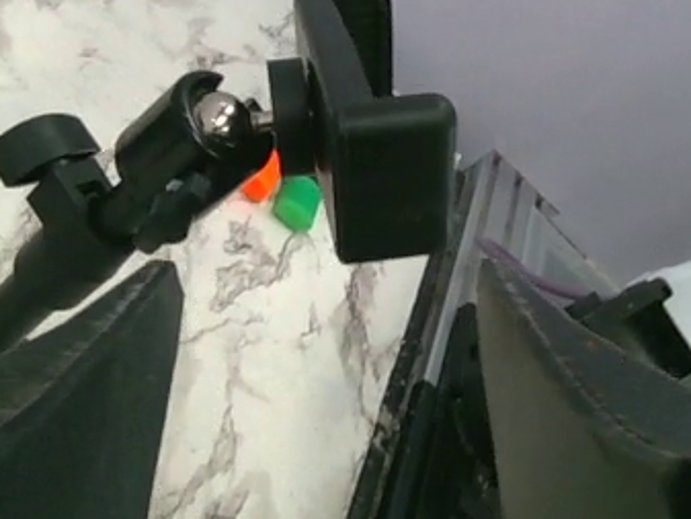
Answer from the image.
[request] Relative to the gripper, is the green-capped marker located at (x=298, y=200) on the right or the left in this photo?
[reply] left
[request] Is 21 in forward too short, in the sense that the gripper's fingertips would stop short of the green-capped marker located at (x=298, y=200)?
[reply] no
